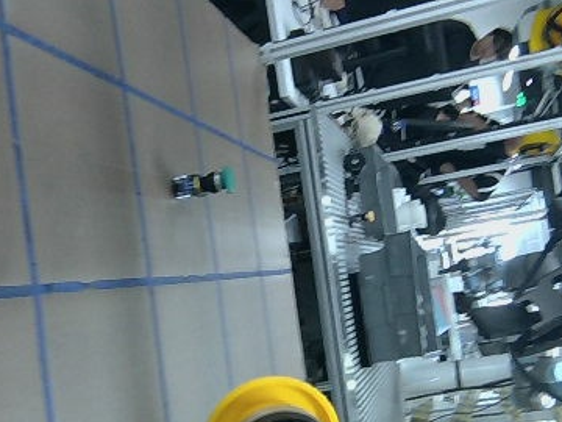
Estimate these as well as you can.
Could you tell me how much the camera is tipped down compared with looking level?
13 deg
